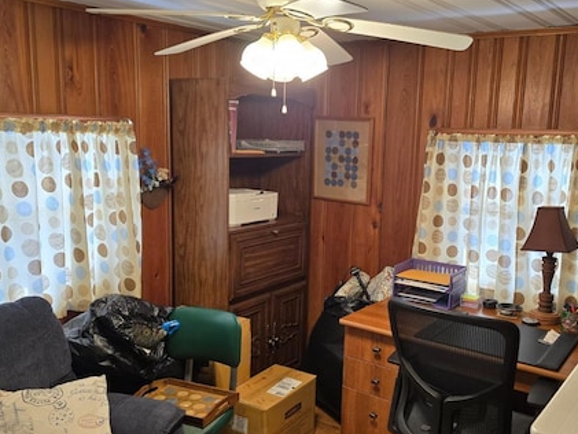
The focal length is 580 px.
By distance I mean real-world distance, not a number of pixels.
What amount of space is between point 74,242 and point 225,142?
35.0 inches

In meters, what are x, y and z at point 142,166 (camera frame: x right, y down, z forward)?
(-0.77, -0.26, 3.12)

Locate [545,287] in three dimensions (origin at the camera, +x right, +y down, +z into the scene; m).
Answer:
(1.28, 0.35, 2.79)

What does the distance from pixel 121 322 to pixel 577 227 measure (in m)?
2.24

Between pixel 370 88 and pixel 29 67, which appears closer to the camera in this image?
pixel 29 67

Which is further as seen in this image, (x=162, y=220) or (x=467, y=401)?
(x=162, y=220)

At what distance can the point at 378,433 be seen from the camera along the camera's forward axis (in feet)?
9.13

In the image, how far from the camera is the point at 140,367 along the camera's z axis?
108 inches

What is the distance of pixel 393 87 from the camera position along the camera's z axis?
3.39 metres

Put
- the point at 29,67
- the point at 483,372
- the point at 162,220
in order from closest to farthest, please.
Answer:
1. the point at 483,372
2. the point at 29,67
3. the point at 162,220

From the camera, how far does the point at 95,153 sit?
2.88m

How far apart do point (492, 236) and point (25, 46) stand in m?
2.44

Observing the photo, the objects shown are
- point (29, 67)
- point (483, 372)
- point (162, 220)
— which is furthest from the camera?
point (162, 220)

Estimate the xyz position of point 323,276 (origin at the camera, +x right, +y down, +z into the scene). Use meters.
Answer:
(0.23, 0.40, 3.86)

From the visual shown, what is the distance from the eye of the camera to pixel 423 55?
10.7 feet

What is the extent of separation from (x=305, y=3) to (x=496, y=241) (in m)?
1.67

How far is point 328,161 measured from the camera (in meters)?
3.72

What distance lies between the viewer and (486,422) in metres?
2.06

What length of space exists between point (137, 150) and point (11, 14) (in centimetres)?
83

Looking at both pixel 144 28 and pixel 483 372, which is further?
pixel 144 28

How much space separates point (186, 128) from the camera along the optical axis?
3.20 meters

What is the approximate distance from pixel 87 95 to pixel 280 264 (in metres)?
1.48

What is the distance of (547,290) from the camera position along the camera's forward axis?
9.17 feet
